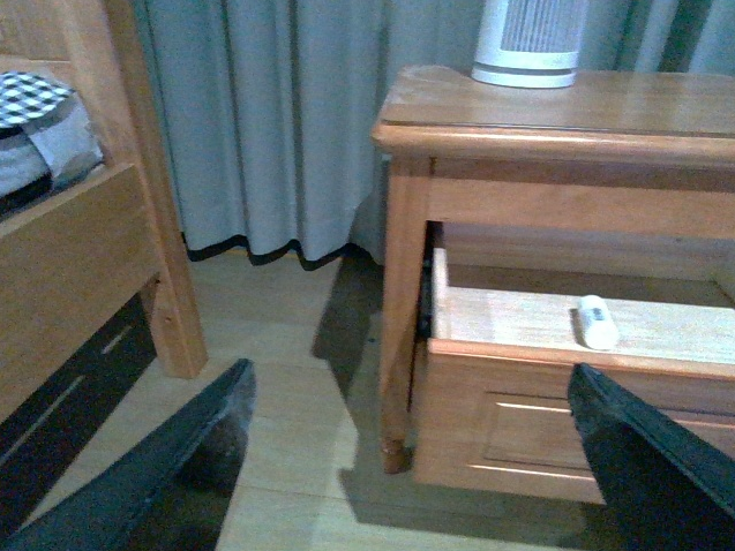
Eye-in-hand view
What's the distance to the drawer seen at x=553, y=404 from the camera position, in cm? Close to 33.2 cm.
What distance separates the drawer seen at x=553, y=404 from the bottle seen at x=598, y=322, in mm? Estimated: 171 mm.
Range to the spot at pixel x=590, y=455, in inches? 3.6 in.
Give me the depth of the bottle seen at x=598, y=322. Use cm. About 46.4 cm from the camera.
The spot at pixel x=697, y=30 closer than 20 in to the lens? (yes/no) no
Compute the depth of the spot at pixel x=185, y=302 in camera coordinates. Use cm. It's roughly 73.0 cm from the lens.
